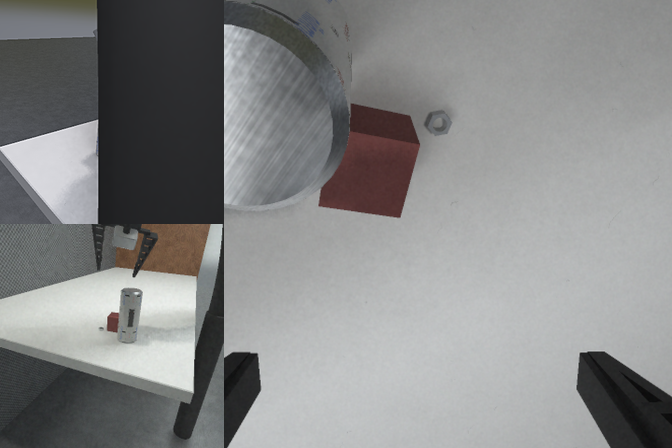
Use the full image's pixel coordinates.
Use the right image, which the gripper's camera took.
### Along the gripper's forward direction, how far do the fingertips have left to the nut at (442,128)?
15.0 cm

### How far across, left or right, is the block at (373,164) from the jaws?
2.3 cm to the left

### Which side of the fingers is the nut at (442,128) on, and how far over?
1.4 cm to the right

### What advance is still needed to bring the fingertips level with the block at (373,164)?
10.7 cm

